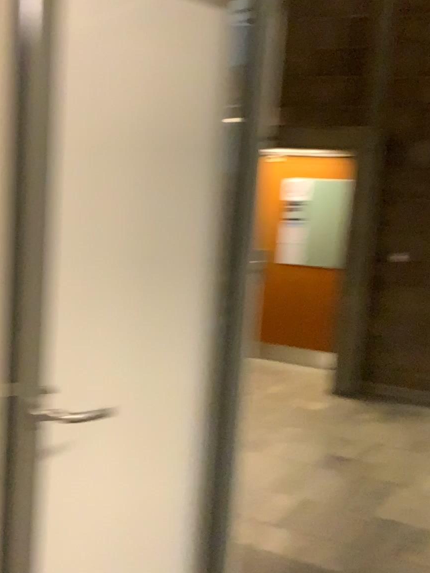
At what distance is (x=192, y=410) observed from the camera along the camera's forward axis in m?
2.23

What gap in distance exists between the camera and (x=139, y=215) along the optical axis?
2005 mm

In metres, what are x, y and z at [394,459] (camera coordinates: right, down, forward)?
(1.11, 1.07, 4.95)

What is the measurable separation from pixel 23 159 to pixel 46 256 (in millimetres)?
200

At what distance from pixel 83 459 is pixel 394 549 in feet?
7.04

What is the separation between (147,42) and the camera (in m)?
1.96

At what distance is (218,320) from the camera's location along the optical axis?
7.22 ft

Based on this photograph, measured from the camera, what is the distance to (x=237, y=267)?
212 centimetres

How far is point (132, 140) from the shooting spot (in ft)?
6.42

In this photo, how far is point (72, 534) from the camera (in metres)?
1.96

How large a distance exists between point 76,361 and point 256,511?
2.29m

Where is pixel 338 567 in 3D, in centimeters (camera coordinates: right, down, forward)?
(52, 119, 337)

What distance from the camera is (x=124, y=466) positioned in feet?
6.78

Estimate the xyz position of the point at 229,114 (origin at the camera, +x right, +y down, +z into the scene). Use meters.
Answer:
(0.04, -0.46, 2.16)

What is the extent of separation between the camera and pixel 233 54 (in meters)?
2.15
